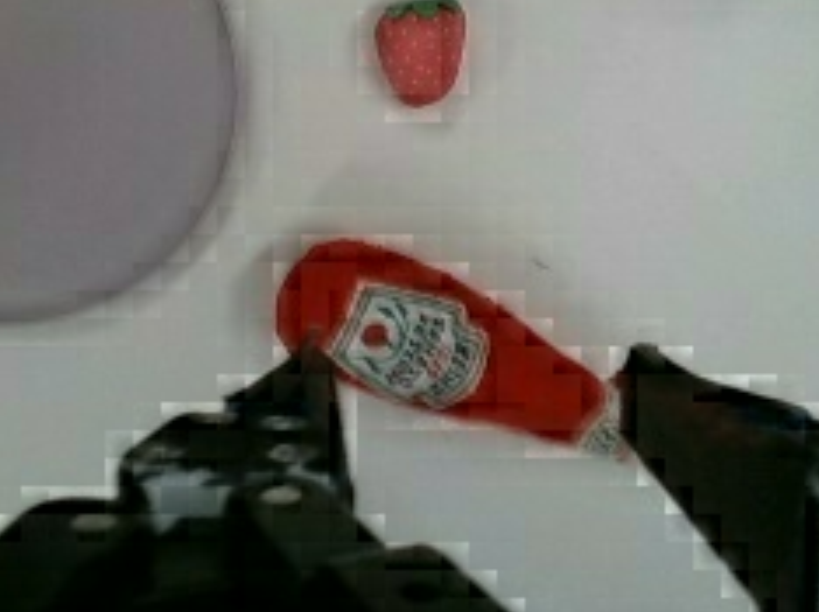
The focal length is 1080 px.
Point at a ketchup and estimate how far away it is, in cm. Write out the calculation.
Location: (425, 344)
Opposite edges: (434, 412), (485, 297)
Apparent size = √((485 - 434)² + (412 - 297)²) = 126 px
Physical size ≈ 6.2 cm
Depth = focal length · physical size / apparent size = 1080 · 6.2 / 126 = 53.1 cm
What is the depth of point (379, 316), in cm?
52.9
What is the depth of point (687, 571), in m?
0.571
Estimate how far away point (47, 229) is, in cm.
53.1
